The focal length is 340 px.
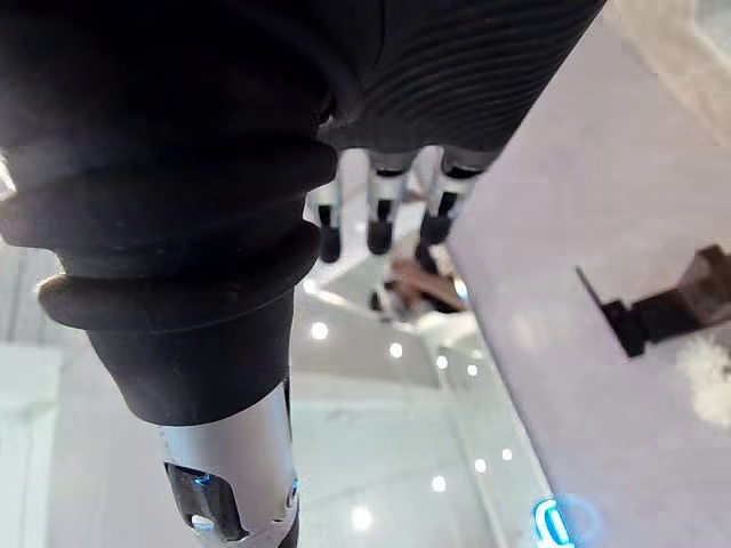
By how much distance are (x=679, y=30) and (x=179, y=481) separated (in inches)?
17.31

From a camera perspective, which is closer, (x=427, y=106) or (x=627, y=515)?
(x=427, y=106)

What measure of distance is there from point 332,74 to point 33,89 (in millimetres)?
40

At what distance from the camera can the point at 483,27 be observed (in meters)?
0.059

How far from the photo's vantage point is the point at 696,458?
0.313 metres

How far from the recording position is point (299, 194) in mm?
61

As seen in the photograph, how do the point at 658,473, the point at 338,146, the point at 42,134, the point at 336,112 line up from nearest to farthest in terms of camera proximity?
the point at 42,134
the point at 336,112
the point at 338,146
the point at 658,473

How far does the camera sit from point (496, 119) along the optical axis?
0.261 feet

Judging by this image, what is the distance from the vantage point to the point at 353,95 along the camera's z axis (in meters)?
0.064

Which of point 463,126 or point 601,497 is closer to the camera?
point 463,126

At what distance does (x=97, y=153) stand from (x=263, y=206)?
0.071 ft

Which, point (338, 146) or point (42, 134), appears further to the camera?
point (338, 146)

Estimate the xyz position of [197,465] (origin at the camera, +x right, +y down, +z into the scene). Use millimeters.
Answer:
(-32, 35, 69)

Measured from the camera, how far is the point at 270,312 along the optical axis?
0.067 metres

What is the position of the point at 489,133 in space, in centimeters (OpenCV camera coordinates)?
(3.2, -3.8, 8.4)

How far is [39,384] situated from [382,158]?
209.5cm

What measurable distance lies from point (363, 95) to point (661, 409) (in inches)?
16.89

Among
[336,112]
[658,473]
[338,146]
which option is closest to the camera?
[336,112]

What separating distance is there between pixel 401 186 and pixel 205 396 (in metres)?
0.091

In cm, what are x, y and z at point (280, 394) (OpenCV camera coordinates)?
(-1.8, 2.5, 8.0)

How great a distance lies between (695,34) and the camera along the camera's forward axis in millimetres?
273

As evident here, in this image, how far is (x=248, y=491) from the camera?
0.075m

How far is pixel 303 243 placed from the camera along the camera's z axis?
2.65 inches
